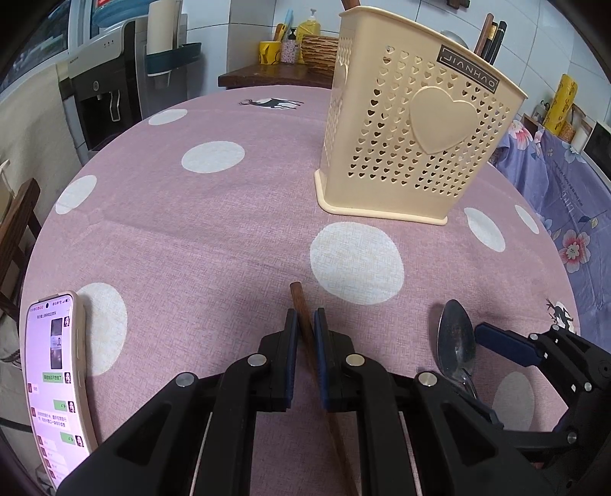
Given the spot at (175, 231) and the spot at (278, 189), return the one closer to the camera. -> The spot at (175, 231)
depth from camera for the spot at (445, 277) -> 16.4 cm
Find the real distance, not the image one, between the spot at (445, 277) and the spot at (284, 222). -> 13.4 cm
Judging from the image, how far is the spot at (278, 189) from the spot at (175, 231)? -> 9.3 cm
Which one is closer to the lens, the spot at (284, 222) or the spot at (338, 315), in this image? -> The spot at (338, 315)
How far into the scene is the spot at (339, 281), counting from the camera? -> 14.9 cm
Please tell me the depth of the spot at (348, 333) as seen from the camera. -> 12.9 cm
